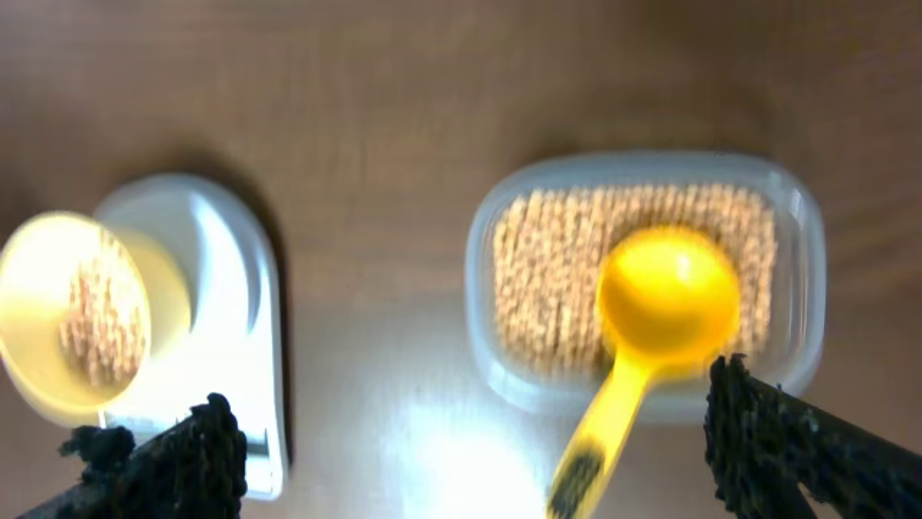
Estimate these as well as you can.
gap between jaw tips and the white kitchen scale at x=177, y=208? Write numbers in words. Eleven inches.
Does reaching the yellow scoop at x=667, y=297 mean moving the hand left or right? Right.
tool tip to the bowl at x=558, y=395, distance please
Write numbers in words. Six inches.
Approach-axis distance from fingertips to the yellow scoop at x=667, y=297, please. Write numbers in words. Five inches.
